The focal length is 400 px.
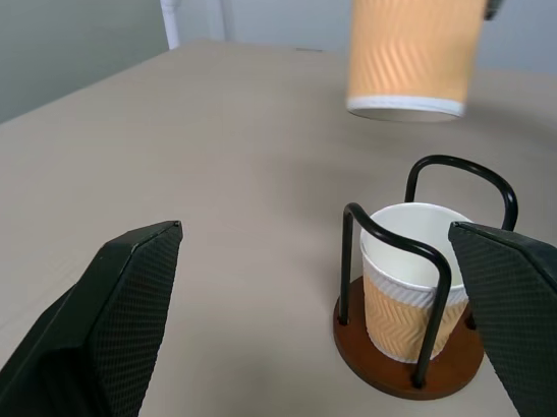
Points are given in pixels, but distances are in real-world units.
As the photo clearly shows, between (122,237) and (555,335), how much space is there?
3.23 inches

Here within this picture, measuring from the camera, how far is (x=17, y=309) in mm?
344

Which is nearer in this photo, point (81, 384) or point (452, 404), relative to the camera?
point (81, 384)

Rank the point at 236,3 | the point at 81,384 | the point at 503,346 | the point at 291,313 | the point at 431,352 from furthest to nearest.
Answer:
the point at 236,3
the point at 291,313
the point at 431,352
the point at 503,346
the point at 81,384

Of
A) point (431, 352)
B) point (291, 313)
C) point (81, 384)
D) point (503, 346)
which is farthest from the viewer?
point (291, 313)

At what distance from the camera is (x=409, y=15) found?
0.179 meters

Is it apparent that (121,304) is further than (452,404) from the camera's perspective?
No

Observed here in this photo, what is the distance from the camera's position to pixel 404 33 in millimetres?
182

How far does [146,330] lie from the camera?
0.256 feet

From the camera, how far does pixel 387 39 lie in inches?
7.35

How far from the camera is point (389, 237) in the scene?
0.645 feet

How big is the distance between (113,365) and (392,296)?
0.184m

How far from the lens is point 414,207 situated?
0.250 m

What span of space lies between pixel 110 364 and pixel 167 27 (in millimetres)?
1143

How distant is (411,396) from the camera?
0.835 ft

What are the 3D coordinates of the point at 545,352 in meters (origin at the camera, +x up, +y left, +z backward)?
(-0.024, -0.045, -0.068)

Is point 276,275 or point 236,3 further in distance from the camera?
point 236,3

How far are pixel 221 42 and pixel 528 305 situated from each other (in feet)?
3.323

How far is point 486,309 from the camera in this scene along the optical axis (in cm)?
8.8

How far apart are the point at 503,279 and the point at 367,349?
21.2 cm

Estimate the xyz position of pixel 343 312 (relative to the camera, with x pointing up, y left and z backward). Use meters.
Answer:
(-0.074, -0.046, -0.285)

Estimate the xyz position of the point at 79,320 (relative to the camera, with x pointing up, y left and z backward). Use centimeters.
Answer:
(-1.7, 3.1, -6.1)
